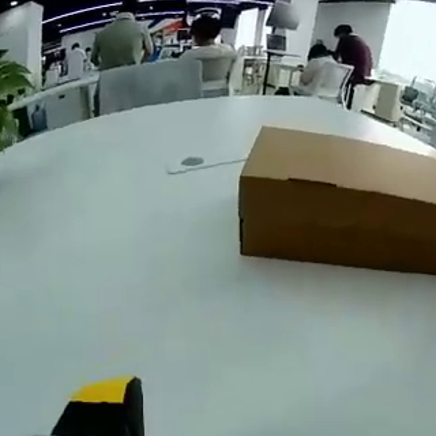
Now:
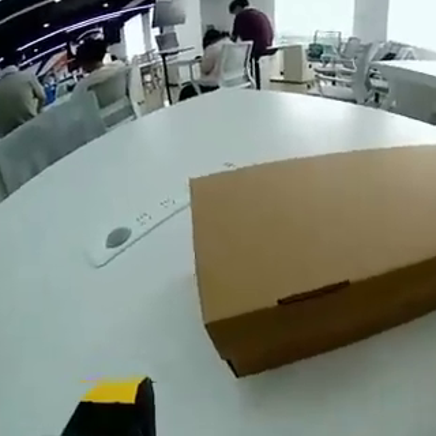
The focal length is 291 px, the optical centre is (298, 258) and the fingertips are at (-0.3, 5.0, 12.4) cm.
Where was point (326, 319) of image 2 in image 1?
[317, 214]
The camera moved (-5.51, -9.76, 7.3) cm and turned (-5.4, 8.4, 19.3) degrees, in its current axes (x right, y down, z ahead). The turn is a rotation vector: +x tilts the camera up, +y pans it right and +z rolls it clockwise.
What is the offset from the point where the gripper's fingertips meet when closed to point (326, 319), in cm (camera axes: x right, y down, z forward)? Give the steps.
In image 1: (317, 214)
Lens distortion: small
Without the rotation = (317, 214) rotated by (5.4, -8.4, -19.3) degrees = (254, 189)
Disparity in y = 189 - 319 = -130 px
Pixels from centre = 189 - 258 = -69 px
Depth = (focal length * move down - pixels from centre * move ahead) / disparity = (291 * (-9.76) - (-69) * 7.3) / (-130) = (-2840.16 - (-503.7)) / (-130) = -2336.46 / (-130) = 18.0 cm
Right of the camera = (x - centre x) * depth / focal length = (326 - 298) * 18.0 / 291 = 1.7 cm
Down from the camera = (y - centre y) * depth / focal length = (319 - 258) * 18.0 / 291 = 3.8 cm
From the fingertips = (right, down, depth) - fingertips = (1.7, 3.8, 18.0) - (-0.3, 5.0, 12.4) = (2.0, -1.2, 5.6) cm
Between the fingers? no
